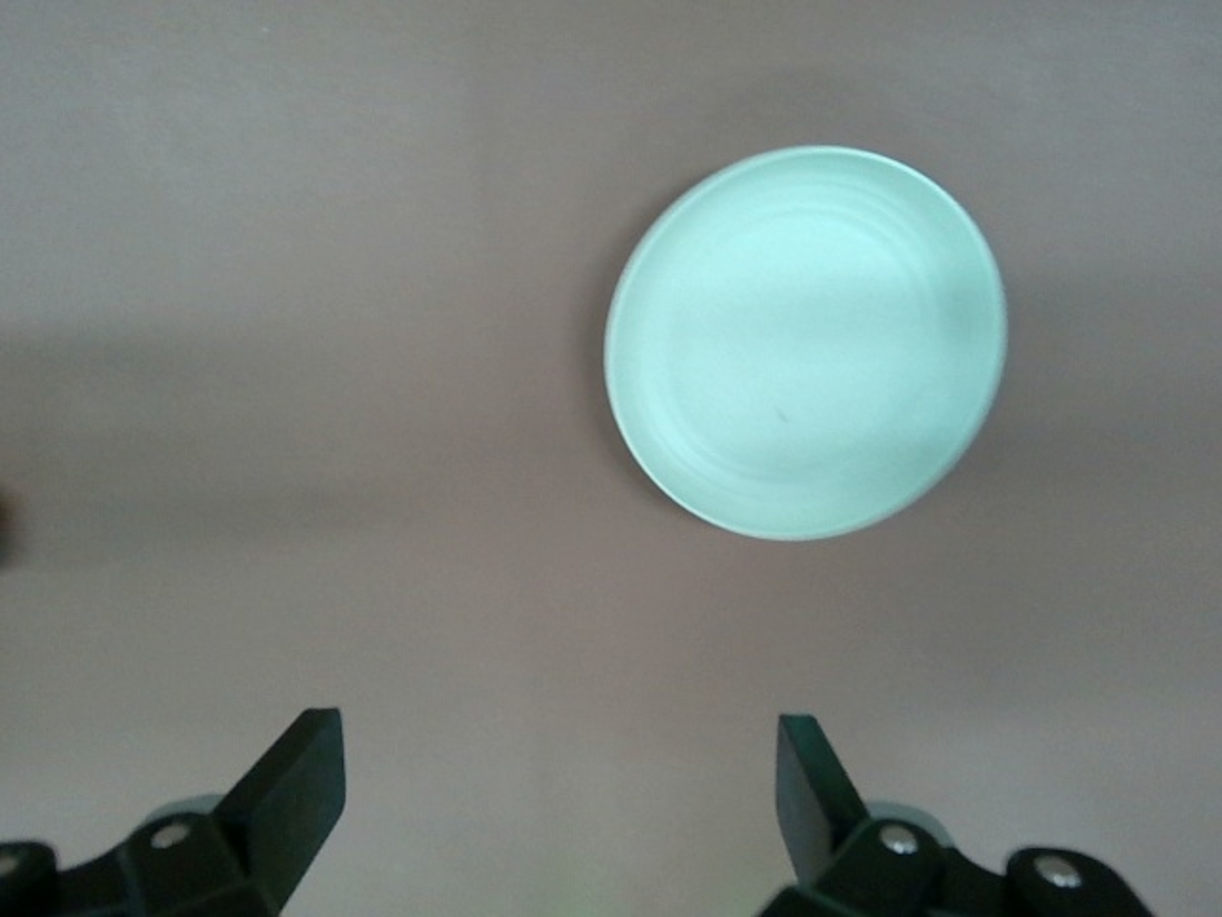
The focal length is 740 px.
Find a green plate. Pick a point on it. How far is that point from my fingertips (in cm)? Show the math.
Where the fingertips would meet: at (567, 730), depth ≈ 16.4 cm
Green plate: at (806, 342), depth ≈ 43.7 cm
Forward = object depth − fingertip depth = 43.7 − 16.4 = 27.3 cm
Right of the fingertips ≈ 12.4 cm
Down from the fingertips ≈ -13.0 cm
Straight-line distance = √(forward² + right² + down²) = √(27.3² + 12.4² + (-13.0)²) = 32.7 cm
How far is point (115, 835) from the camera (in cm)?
57.2
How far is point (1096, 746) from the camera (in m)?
0.54
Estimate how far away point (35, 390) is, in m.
0.45
